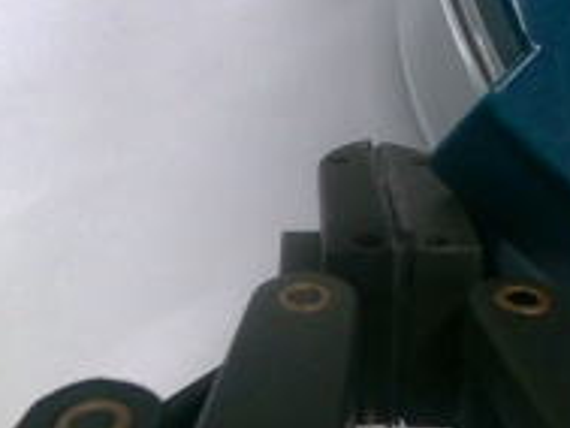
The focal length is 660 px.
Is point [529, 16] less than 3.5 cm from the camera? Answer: no
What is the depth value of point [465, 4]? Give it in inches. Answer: about 3.3 in
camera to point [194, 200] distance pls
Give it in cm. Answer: about 13.5 cm
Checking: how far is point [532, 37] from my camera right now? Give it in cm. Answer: about 7.6 cm
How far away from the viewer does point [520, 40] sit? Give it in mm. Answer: about 77 mm
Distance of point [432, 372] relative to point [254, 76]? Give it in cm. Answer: about 8.0 cm
